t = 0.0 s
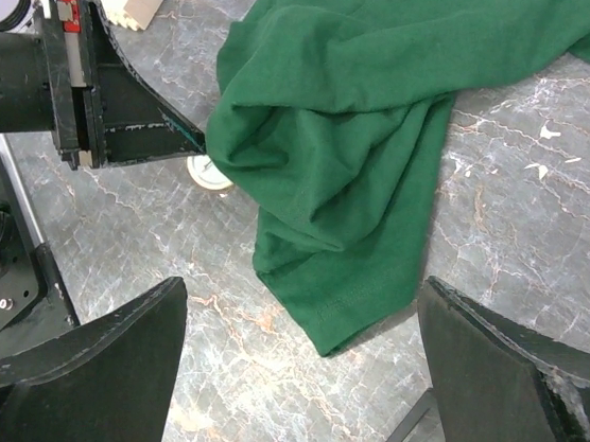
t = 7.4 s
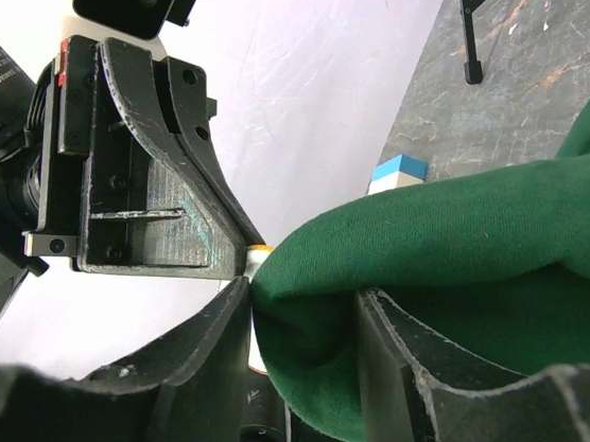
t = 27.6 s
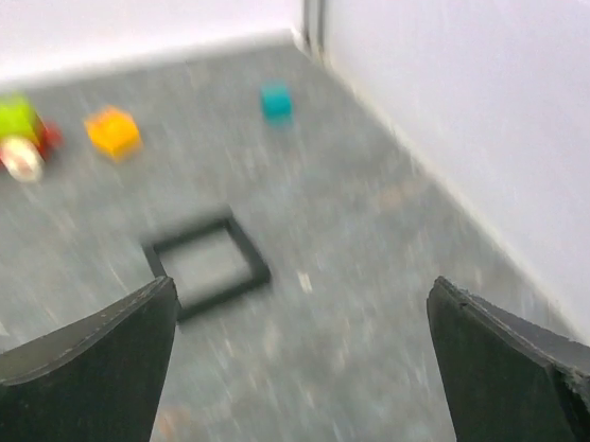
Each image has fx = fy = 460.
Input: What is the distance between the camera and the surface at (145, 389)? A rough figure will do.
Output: 12 cm or so.
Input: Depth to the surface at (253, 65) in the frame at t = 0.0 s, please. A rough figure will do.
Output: 28 cm from the camera.
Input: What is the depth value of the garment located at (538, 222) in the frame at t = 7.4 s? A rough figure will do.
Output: Depth: 12 cm.
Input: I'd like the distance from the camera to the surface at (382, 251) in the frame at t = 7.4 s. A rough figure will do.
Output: Estimated at 12 cm.
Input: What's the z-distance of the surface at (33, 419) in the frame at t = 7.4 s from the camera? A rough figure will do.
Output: Close to 4 cm.
